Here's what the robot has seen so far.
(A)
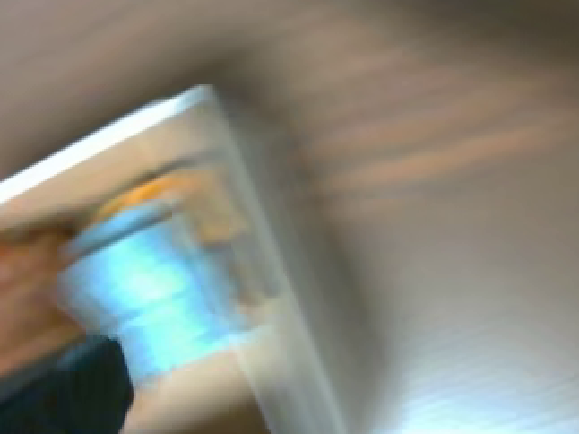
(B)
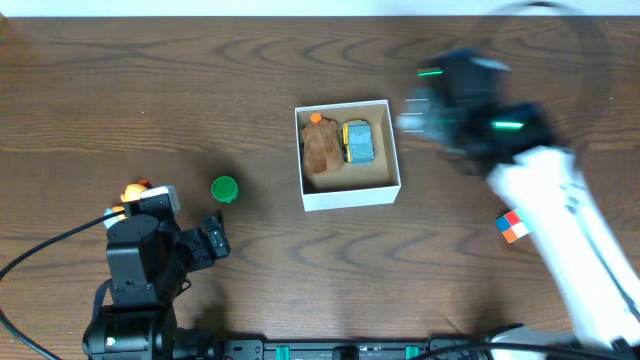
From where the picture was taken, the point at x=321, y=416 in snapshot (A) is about 0.299m away.
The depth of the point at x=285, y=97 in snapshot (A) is 0.356m.
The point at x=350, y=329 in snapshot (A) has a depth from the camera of 0.340m.
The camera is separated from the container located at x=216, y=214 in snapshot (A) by 0.316m.
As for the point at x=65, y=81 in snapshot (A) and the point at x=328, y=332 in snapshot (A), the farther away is the point at x=65, y=81 in snapshot (A).
